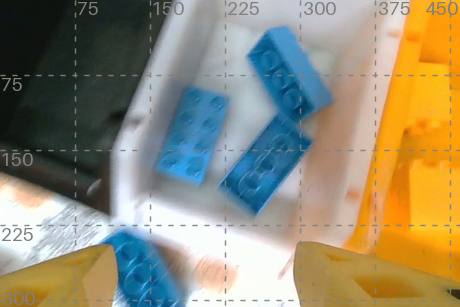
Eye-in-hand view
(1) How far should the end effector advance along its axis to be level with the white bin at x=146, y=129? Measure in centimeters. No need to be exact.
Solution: 8
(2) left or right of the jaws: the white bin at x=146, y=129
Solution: left
